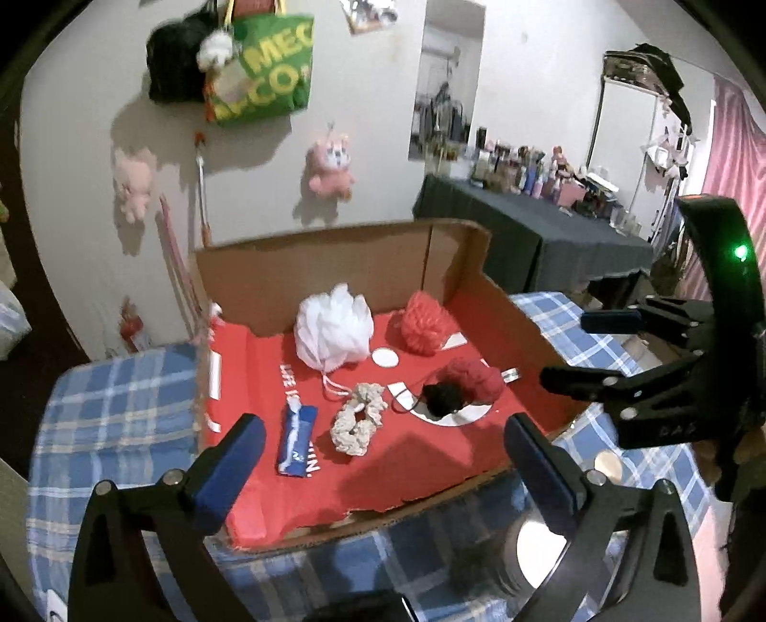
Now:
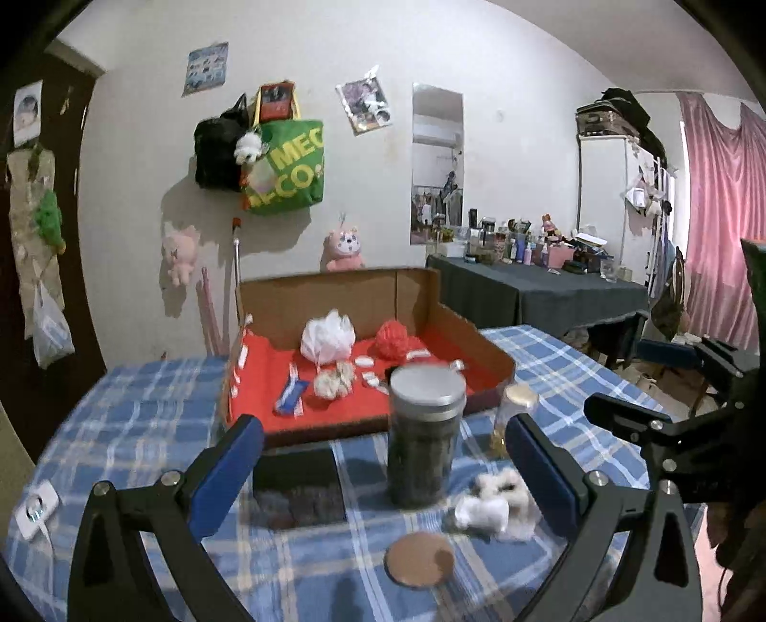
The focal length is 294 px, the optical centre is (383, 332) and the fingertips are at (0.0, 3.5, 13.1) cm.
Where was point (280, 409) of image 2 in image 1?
[286, 472]
